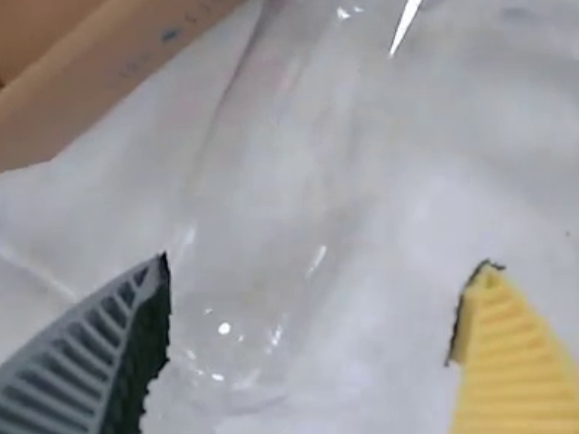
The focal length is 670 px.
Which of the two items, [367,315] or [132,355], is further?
[367,315]

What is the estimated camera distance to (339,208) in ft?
0.509

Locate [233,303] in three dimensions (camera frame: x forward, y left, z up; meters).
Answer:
(0.160, 0.013, -0.020)

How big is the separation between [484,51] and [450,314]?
0.193 ft

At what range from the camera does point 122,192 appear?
15.4cm

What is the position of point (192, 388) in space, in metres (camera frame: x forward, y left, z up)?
(0.166, 0.024, -0.042)

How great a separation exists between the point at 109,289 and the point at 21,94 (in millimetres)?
36

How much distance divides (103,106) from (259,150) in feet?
0.119

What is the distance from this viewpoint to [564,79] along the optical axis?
14.8 cm

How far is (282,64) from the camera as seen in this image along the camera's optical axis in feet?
0.488

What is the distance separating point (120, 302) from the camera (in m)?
0.112

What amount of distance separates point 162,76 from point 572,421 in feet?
0.337

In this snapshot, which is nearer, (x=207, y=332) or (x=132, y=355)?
(x=132, y=355)

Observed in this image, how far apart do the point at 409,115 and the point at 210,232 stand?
2.05 inches

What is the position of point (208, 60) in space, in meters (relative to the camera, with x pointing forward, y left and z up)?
(0.149, 0.018, 0.035)

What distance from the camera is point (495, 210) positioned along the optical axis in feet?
0.513

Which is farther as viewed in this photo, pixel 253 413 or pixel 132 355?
pixel 253 413

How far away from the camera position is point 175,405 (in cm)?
16.7

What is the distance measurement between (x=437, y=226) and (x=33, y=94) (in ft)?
0.306

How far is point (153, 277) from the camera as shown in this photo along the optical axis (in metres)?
0.120

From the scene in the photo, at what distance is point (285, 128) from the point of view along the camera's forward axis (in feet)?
0.495
